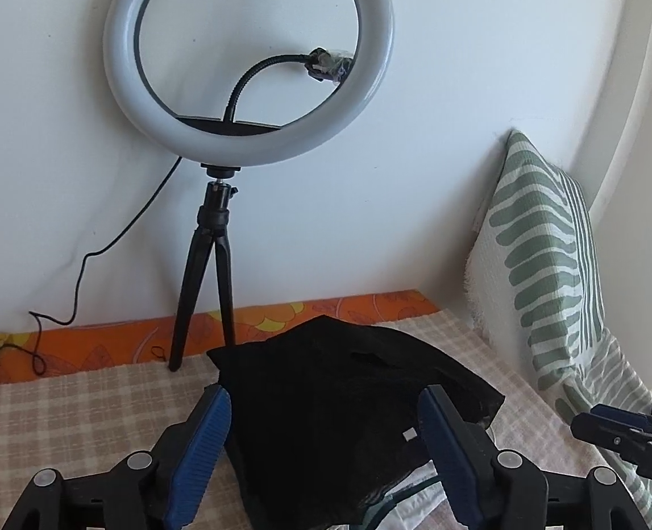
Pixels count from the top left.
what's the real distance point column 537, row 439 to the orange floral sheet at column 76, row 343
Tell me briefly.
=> It comes to 25.5 in.
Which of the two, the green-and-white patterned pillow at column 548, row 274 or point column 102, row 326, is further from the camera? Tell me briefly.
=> The green-and-white patterned pillow at column 548, row 274 is the more distant one.
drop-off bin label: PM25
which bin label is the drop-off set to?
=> The drop-off bin label is PM25.
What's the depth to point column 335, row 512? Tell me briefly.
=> Maybe 8.2 in.
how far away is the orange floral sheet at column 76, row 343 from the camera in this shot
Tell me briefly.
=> Looks like 13.0 in.
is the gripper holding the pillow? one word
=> No
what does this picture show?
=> A gripper's view of a black piece of fabric lying on a checked cloth, with a ring light on a tripod behind it and a striped pillow to the right.
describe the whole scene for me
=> A ring light on a black tripod stands against a white wall, on a surface covered with checked cloth and an orange patterned one along the back. A black garment or cloth lies in the middle, with a green-and-white striped pillow leaning at the right. Black gripper jaws with blue pads show at the bottom, and another dark jaw-like part pokes in from the right edge.
